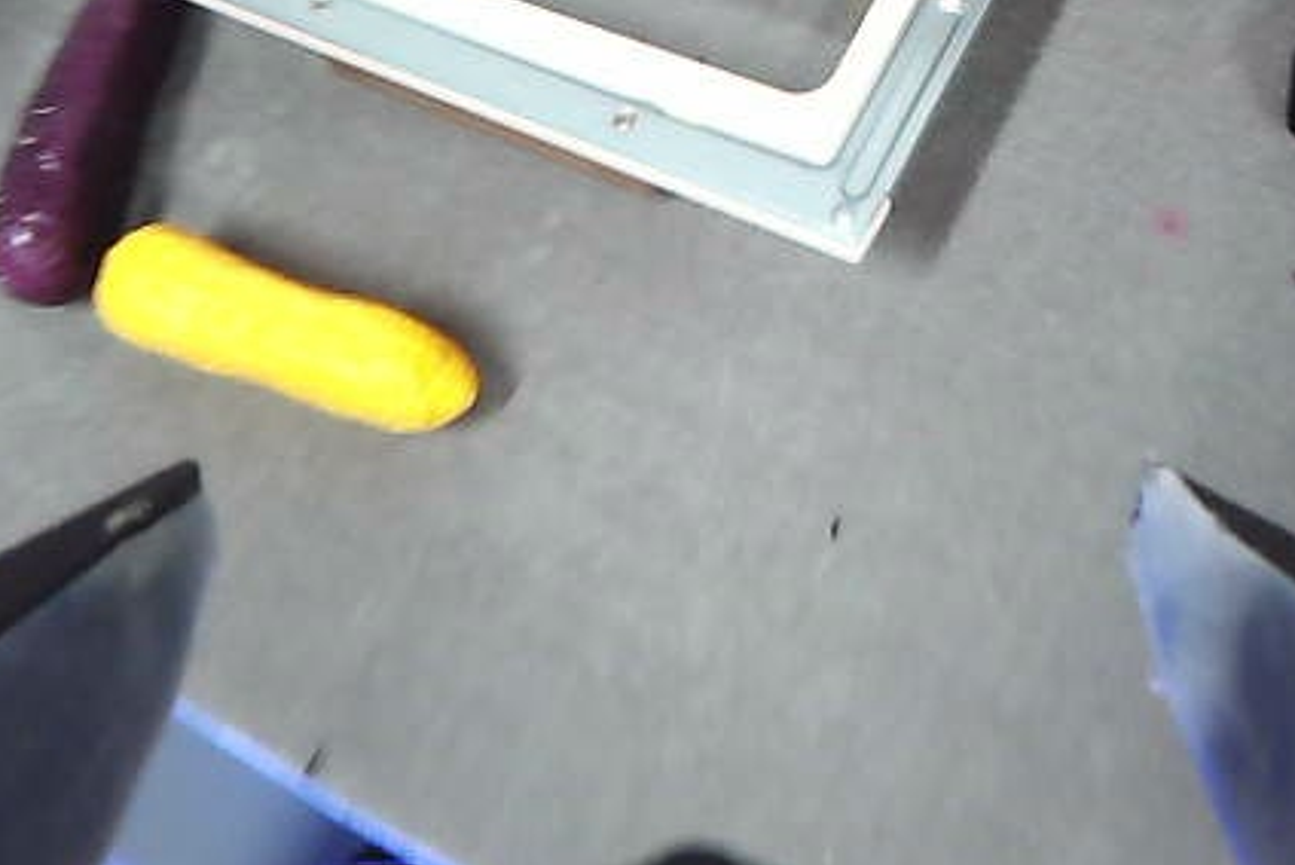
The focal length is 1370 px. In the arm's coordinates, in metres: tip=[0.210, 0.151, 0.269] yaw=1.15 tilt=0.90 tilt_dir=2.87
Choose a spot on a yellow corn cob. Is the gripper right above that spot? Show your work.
Yellow corn cob: pixel (184, 298)
Spot straight below the gripper: (853, 821)
Gap right in the image ≈ -0.198 m
Gap up in the image ≈ 0.150 m
Image right, in the arm's axes = (cos(yaw), sin(yaw)) = (cos(1.15), sin(1.15)) = (0.408, 0.913)
Image up, in the arm's axes = (-sin(yaw), cos(yaw)) = (-0.913, 0.408)
Move = gap right × image right + gap up × image up = -0.198 × (0.408, 0.913) + 0.150 × (-0.913, 0.408) = (-0.218, -0.120) m
Target = tip + move = (0.210, 0.151) + (-0.218, -0.120) = (-0.008, 0.031) m
Distance to move = √((-0.218)² + (-0.120)²) = 0.249 m
Lined up (within 0.02 m)? 0.249 ≥ 0.02, so no
